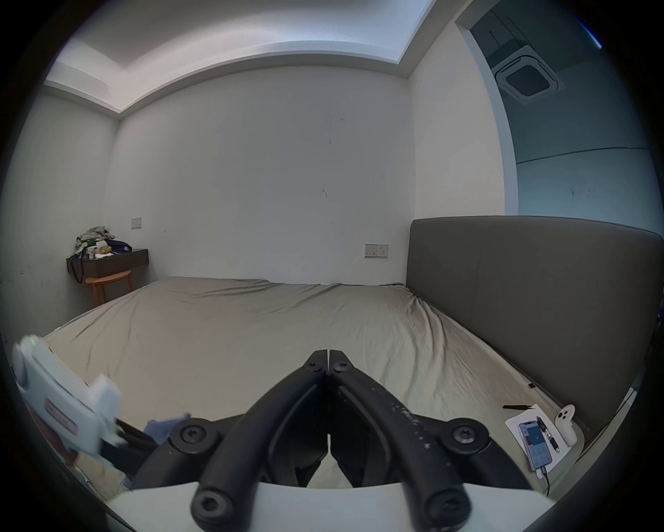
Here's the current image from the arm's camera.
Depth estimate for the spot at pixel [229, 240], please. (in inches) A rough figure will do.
52
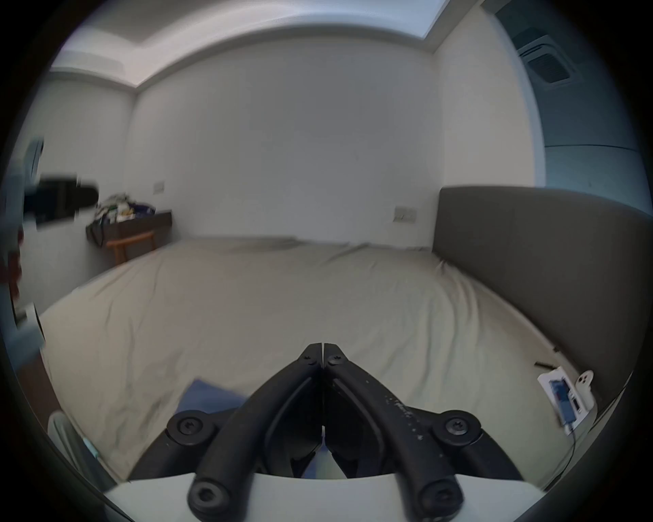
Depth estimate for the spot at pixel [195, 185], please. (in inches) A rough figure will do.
51
